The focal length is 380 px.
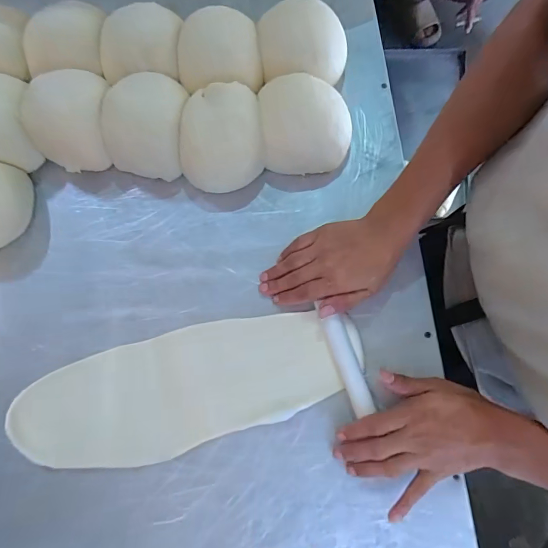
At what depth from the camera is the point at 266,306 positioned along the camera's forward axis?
42.9cm

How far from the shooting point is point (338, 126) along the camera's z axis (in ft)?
1.487

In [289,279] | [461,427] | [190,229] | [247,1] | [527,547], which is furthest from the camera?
[527,547]

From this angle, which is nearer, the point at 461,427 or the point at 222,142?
the point at 461,427

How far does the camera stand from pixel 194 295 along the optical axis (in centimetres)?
43.7

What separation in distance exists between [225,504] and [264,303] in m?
0.212

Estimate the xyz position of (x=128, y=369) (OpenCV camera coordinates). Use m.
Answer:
(-0.160, 0.105, 0.414)

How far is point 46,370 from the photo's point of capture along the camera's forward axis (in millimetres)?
422

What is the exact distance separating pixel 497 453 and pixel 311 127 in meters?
0.384

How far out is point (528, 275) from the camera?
0.266 metres

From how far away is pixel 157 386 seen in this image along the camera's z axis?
410 mm

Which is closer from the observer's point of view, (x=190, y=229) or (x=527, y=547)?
(x=190, y=229)

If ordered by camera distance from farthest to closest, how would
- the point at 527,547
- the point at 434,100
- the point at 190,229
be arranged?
the point at 434,100 → the point at 527,547 → the point at 190,229

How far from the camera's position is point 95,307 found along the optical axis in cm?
43.6

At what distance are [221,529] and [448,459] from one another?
0.235 m

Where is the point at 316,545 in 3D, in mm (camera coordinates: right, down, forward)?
(42, 270, 374)

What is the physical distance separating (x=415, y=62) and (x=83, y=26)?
4.361ft

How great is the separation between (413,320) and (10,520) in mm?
472

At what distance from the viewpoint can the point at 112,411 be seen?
402 millimetres

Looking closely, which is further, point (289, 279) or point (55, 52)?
point (55, 52)

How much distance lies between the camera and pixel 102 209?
464 millimetres

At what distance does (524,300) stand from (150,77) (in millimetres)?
448

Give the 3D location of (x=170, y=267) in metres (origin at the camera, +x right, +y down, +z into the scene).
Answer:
(-0.122, -0.007, 0.444)
